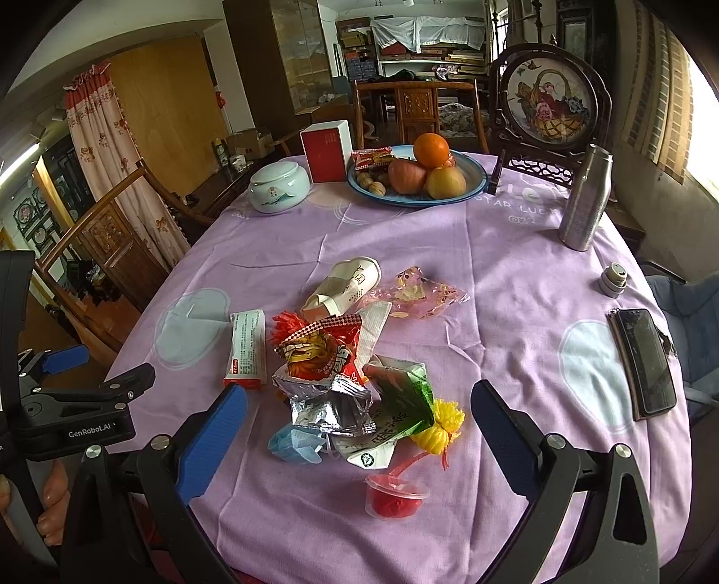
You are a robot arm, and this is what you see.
[request] Please determine how far apart the tabletop located at 494,278 and the spot at 401,500 are. A rough figure will do.
[reply] 12 in
[request] Please tell me the depth of the spot at 233,246 as seen from the camera. A rough figure will do.
[reply] 19 in
[request] How far apart, point to point, are the crushed paper cup located at 345,285 and the red box located at 324,151? A rough figure will do.
[reply] 16 in
[request] Which is closer: the small red jelly cup located at 394,494, the pale lidded jar located at 280,186?
[reply] The small red jelly cup
[request] Camera-wise, the tabletop located at 494,278 or the red noodle packet located at 323,350, which is closer?
[reply] The red noodle packet
[request] depth of the metal bottle located at 584,199
A rough figure will do.
[reply] 13 in
[request] am i right that the spot at 401,500 is further from camera than the red box located at 324,151
[reply] No
[request] How distant is the metal bottle located at 584,199 from the red noodle packet located at 323,350? A rough figure will do.
[reply] 18 in
